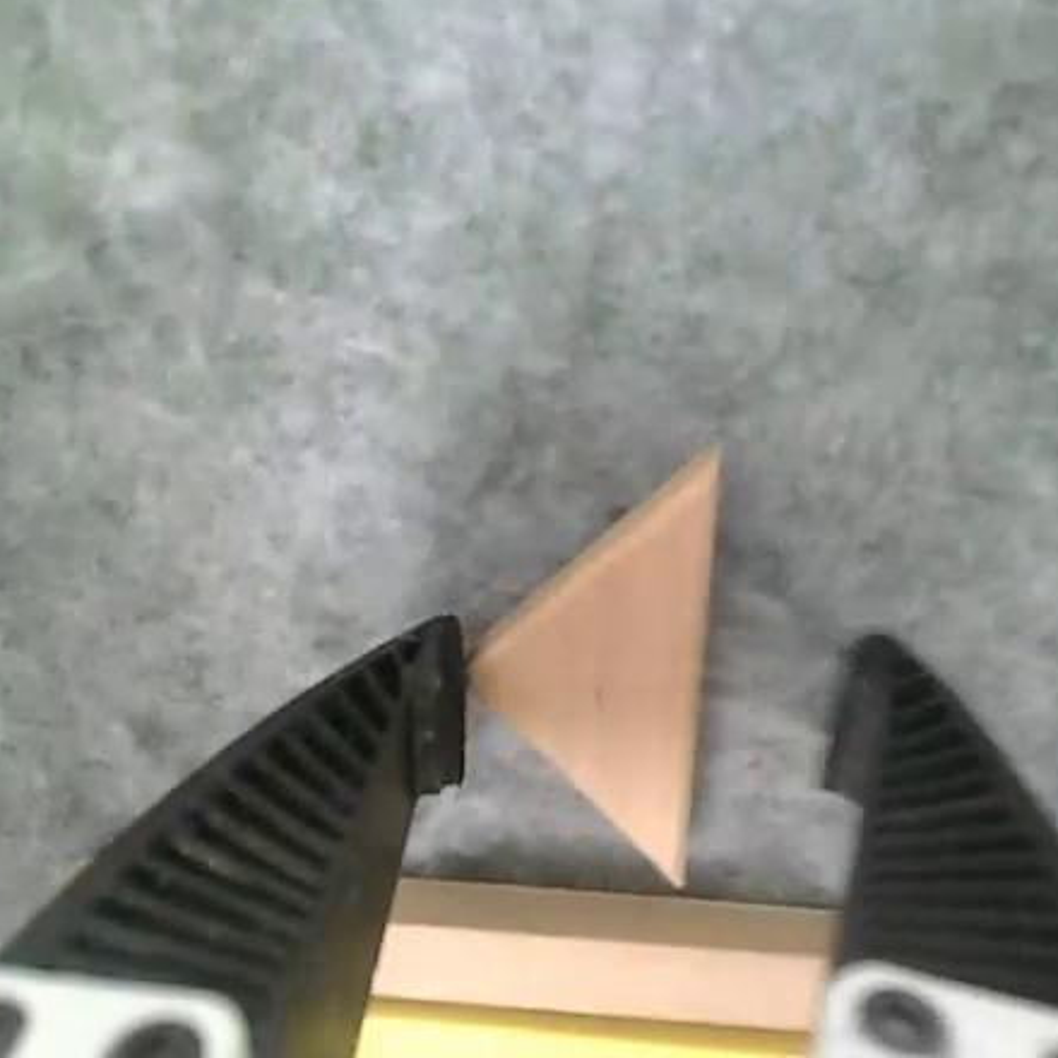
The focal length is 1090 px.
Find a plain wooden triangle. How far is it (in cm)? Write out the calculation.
Location: (595, 667)
Edges: (478, 647), (701, 667)
Size in the image = √((701 − 478)² + (667 − 647)²) = 224 px
Physical size ≈ 2.4 cm
Depth = focal length × physical size / size in the image = 1090 × 2.4 / 224 = 11.7 cm
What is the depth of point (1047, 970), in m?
0.078
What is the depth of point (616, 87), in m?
0.107
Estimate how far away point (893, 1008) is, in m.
0.074
